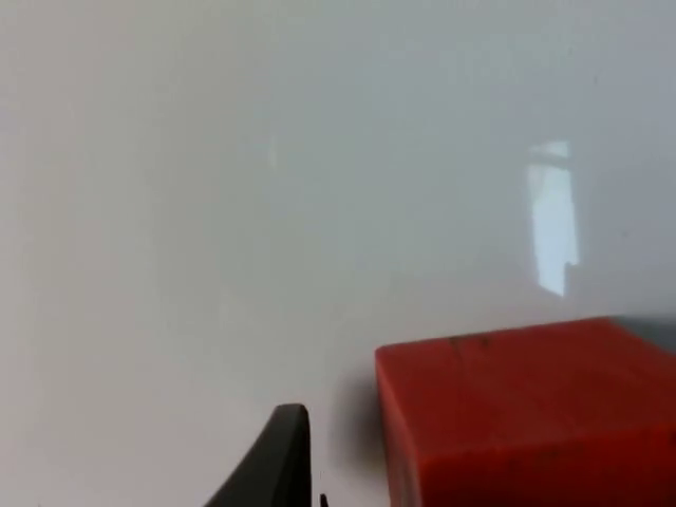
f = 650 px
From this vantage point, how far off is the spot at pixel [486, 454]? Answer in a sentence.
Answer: The spot at pixel [486, 454] is at a depth of 8.7 cm.
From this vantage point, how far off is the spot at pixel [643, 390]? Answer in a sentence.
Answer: The spot at pixel [643, 390] is at a depth of 10.0 cm.
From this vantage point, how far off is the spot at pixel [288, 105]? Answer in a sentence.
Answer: The spot at pixel [288, 105] is at a depth of 13.4 cm.
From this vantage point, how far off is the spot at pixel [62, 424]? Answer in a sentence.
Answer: The spot at pixel [62, 424] is at a depth of 14.0 cm.
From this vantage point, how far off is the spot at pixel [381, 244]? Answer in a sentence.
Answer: The spot at pixel [381, 244] is at a depth of 13.9 cm.
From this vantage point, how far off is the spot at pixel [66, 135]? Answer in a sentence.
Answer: The spot at pixel [66, 135] is at a depth of 13.1 cm.
